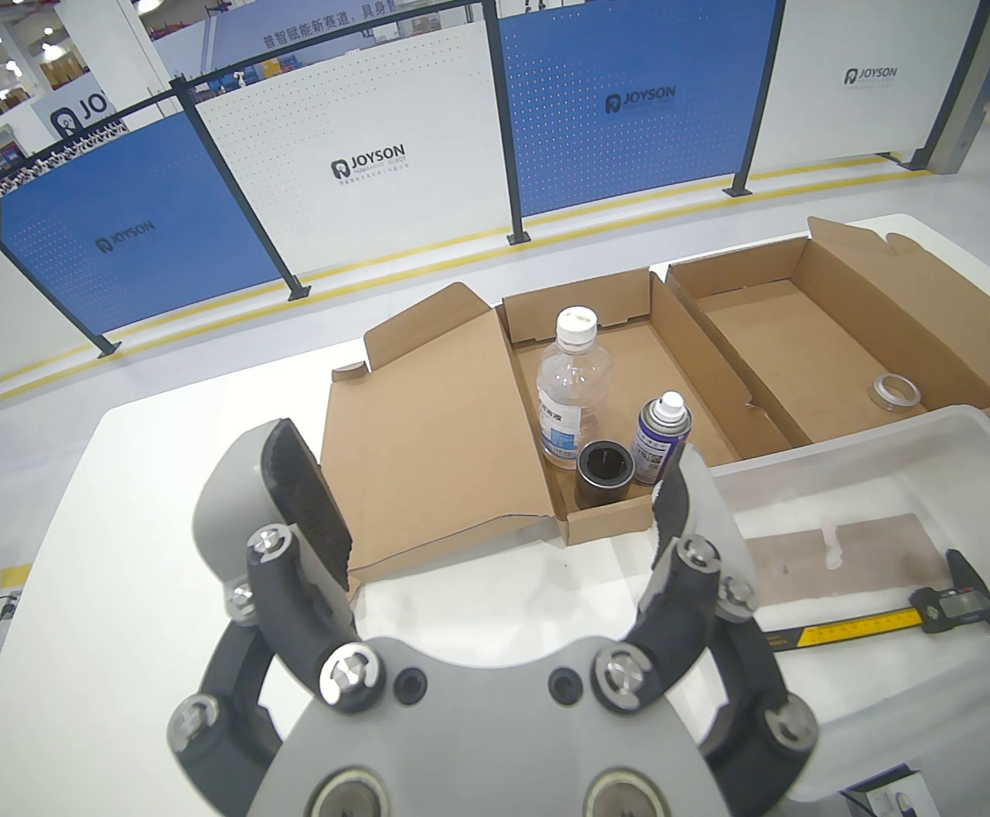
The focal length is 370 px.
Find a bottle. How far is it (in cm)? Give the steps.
Position in the image: (575, 370)
Endpoints: (537, 380), (607, 393)
Size in the image = sqrt((607 - 537)^2 + (393 - 380)^2) = 71 px
Physical size ≈ 6.1 cm
Depth = focal length * physical size / size in the image = 370 * 6.1 / 71 = 31.8 cm
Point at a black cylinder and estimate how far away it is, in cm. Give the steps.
Position in the image: (603, 460)
Endpoints: (604, 440), (604, 504)
Size in the image = 504 - 440 = 64 px
Physical size ≈ 5.7 cm
Depth = focal length * physical size / size in the image = 370 * 5.7 / 64 = 33.0 cm
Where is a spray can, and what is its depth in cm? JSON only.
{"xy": [665, 418], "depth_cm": 30.9}
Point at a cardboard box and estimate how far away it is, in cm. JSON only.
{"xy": [823, 313], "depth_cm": 48.3}
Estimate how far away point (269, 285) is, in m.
2.408
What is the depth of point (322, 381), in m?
0.567
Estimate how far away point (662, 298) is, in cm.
48.1
